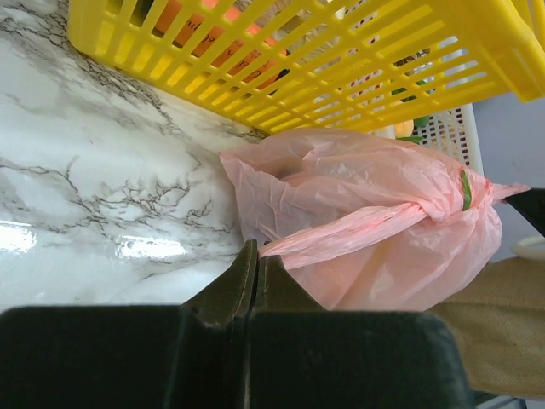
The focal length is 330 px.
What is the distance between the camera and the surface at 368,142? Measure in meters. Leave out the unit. 0.256
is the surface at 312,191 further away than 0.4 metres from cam No.
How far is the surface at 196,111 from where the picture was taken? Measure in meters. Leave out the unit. 0.321
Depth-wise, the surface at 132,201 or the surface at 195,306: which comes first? surface at 195,306
